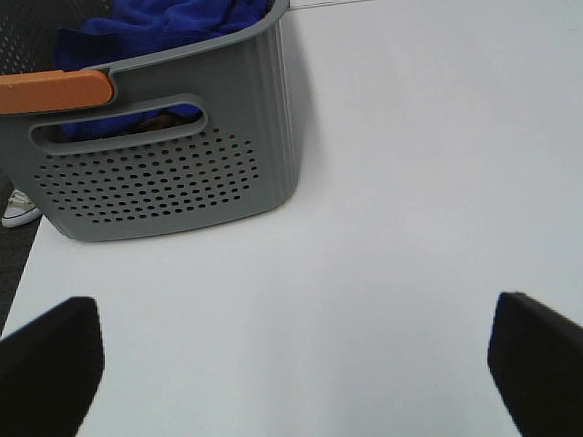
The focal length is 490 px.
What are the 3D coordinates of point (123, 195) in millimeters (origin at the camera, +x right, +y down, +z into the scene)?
(-136, -19, 402)

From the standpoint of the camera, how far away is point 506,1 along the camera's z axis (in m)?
0.64

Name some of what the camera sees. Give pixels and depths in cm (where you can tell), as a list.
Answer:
- orange handle [43,89]: 30.3 cm
- grey perforated basket [178,172]: 38.9 cm
- royal-blue towel [168,17]: 51.1 cm
- shoe [19,210]

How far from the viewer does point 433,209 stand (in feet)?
1.46

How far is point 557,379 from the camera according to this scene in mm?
96

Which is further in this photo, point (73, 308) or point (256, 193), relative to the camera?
point (256, 193)

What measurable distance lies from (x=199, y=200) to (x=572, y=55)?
454 mm

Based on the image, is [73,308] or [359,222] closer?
[73,308]

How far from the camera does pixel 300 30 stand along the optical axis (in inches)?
25.42

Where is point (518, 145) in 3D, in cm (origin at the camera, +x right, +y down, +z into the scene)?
(22.2, -7.2, 48.3)

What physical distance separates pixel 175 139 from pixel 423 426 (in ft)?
0.86

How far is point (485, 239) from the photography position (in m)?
0.42

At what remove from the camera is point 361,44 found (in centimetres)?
61.3

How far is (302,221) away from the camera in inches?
17.88

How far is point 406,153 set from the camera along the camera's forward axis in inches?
19.39

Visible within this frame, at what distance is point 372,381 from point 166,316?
0.17 meters

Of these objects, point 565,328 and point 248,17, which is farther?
point 248,17

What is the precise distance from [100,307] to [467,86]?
43.6 cm
